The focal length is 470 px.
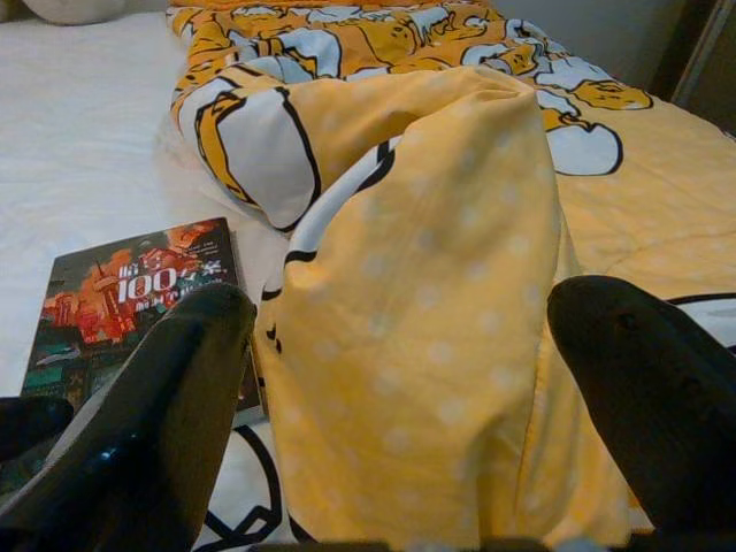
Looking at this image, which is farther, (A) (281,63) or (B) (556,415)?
(A) (281,63)

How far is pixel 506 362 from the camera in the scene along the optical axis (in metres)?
0.217

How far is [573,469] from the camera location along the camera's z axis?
0.229 m

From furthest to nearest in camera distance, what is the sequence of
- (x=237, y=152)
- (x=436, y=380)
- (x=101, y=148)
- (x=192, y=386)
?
(x=101, y=148) → (x=237, y=152) → (x=436, y=380) → (x=192, y=386)

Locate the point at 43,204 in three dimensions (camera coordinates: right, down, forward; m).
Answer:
(-0.316, -0.068, 0.459)

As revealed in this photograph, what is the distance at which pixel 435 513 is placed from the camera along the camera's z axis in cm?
20.6

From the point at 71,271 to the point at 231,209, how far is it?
14.0cm

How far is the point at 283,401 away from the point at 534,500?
5.39 inches

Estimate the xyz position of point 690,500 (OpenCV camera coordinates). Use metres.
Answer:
(0.047, 0.033, 0.068)

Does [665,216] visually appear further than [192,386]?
Yes

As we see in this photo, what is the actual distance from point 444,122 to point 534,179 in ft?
0.186

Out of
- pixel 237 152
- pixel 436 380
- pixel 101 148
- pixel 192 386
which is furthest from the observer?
pixel 101 148

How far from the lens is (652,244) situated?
383mm

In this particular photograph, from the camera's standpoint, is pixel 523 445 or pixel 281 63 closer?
pixel 523 445

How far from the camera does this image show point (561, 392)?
227 millimetres

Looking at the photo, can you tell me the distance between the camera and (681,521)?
7.0cm

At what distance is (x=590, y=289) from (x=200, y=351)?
72 millimetres

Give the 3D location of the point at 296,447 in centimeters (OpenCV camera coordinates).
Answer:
(-3.7, 9.3, 25.0)

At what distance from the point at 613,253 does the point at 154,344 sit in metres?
0.380

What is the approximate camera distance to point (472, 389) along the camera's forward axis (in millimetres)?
210

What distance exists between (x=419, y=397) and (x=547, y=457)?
72mm

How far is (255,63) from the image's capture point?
1.886 ft

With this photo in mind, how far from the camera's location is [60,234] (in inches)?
16.41
